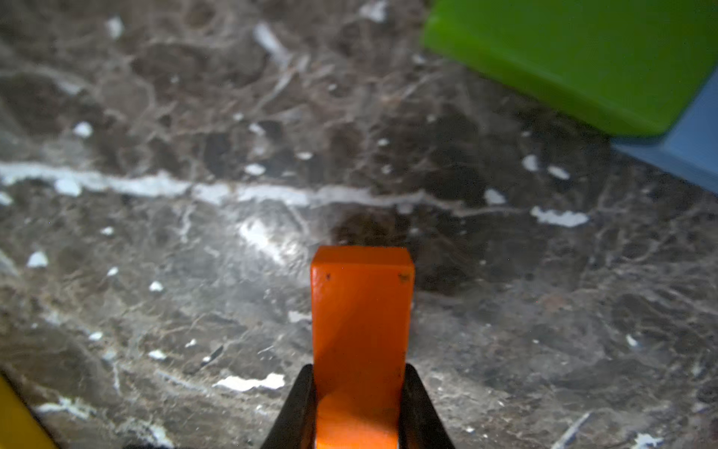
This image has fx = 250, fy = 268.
Give the straight-line distance between the orange block at x=361, y=330 and the tool tip. -> 3.3 cm
